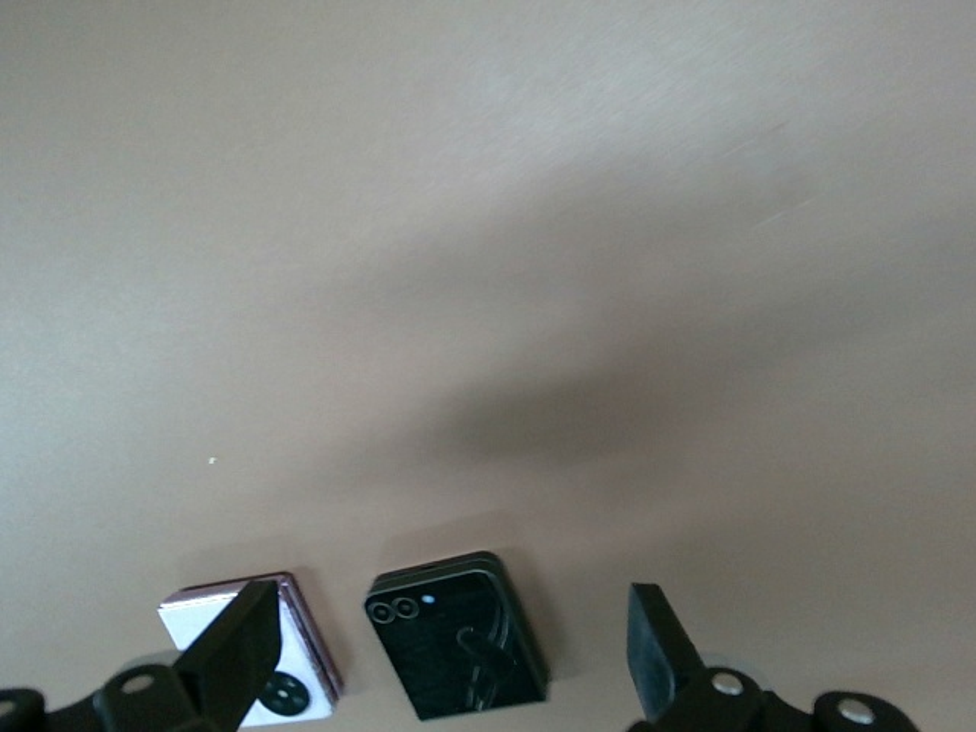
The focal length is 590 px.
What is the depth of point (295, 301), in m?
0.260
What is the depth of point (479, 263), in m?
0.243
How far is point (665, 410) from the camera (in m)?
0.251
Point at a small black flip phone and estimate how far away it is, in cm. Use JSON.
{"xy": [456, 635], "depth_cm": 28.9}
